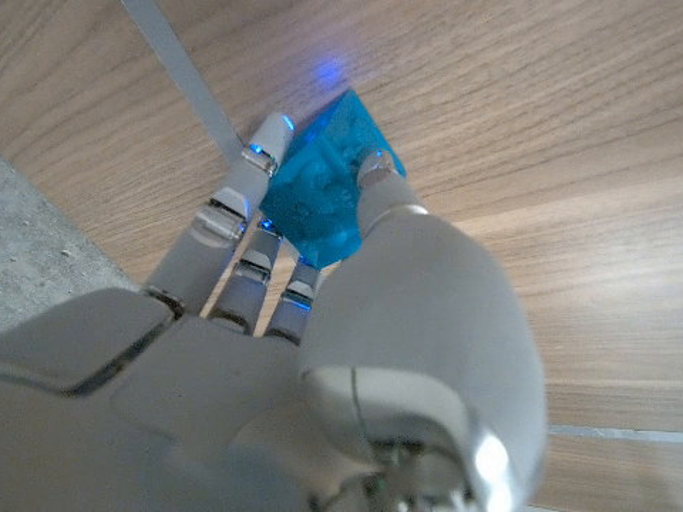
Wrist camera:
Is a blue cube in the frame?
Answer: Yes
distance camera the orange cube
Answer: Not in view
